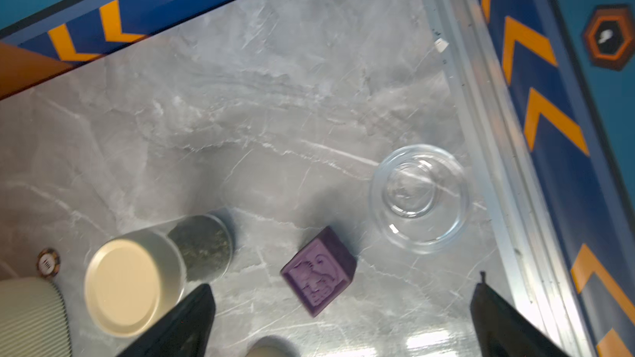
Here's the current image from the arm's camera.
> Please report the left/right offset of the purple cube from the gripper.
2.6 centimeters left.
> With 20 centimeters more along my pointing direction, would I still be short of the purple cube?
No.
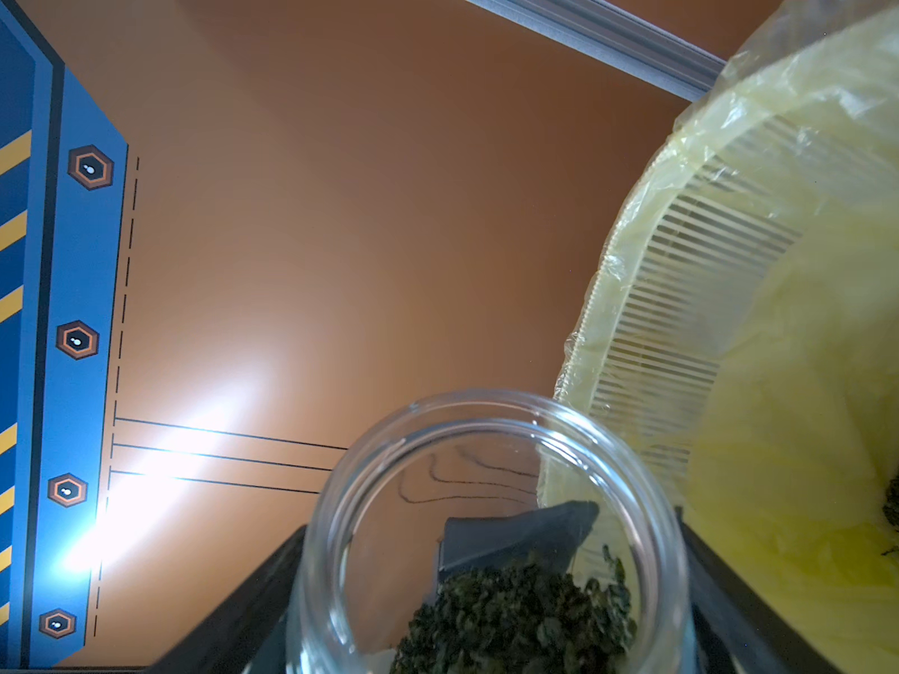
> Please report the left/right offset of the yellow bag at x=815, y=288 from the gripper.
19.6 centimeters right.
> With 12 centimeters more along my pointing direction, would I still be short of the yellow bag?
Yes.
